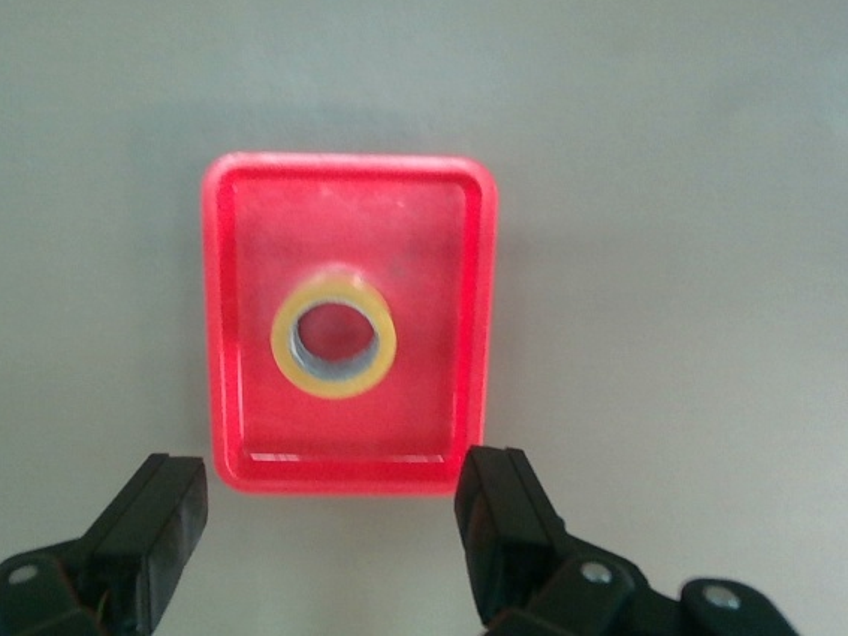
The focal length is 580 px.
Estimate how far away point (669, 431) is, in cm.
60.2
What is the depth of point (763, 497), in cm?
62.0
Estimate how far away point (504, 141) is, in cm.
53.8
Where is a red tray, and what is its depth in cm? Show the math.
Pixel: (350, 261)
Edges: (349, 156), (349, 493)
Apparent span = 493 - 156 = 337 px
Physical span ~ 33.2 cm
Depth = focal length * physical span / apparent span = 580 * 33.2 / 337 = 57.1 cm
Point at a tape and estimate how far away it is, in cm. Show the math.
Pixel: (320, 377)
Edges: (305, 282), (361, 393)
Apparent span = sqrt((361 - 305)**2 + (393 - 282)**2) = 124 px
Physical span ~ 11.8 cm
Depth = focal length * physical span / apparent span = 580 * 11.8 / 124 = 55.2 cm
